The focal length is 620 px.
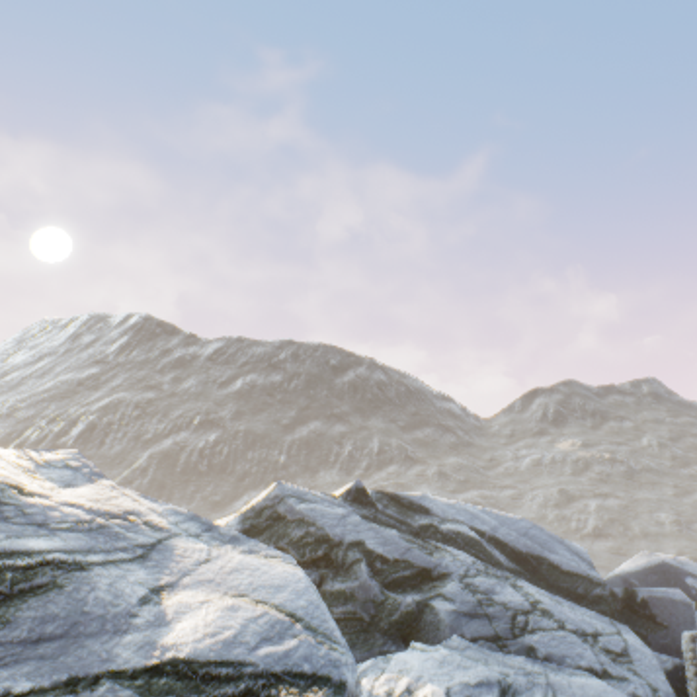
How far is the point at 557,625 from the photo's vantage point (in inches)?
636

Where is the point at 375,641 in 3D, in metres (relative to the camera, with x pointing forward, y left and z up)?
(15.96, -0.84, -6.96)

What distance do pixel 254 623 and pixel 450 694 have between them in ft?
11.9

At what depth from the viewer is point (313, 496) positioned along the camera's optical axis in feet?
63.8

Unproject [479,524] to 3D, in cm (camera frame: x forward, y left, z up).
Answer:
(2127, -456, -584)

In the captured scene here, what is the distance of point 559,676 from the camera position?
40.6 feet

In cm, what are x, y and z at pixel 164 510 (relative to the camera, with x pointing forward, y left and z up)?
(1397, 360, -327)

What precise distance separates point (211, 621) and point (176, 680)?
1601 mm

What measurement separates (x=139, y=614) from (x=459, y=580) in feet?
33.7

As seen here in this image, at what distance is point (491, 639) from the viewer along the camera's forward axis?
14989mm

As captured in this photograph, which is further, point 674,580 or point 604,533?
point 604,533

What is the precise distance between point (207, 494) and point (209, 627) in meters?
75.6

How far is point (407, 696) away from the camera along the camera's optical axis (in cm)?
1094

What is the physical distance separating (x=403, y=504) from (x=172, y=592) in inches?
474

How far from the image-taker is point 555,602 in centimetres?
1754

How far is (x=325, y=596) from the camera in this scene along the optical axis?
17004 millimetres

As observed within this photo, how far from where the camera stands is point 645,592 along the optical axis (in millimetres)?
20271

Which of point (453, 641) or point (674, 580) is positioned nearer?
point (453, 641)

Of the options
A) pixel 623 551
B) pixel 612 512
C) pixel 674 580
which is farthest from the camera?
pixel 612 512

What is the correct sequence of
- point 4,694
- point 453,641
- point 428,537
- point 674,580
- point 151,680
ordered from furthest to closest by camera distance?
point 674,580
point 428,537
point 453,641
point 151,680
point 4,694

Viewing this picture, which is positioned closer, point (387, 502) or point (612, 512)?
point (387, 502)

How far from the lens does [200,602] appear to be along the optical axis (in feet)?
33.0

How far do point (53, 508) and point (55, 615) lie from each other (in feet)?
9.38
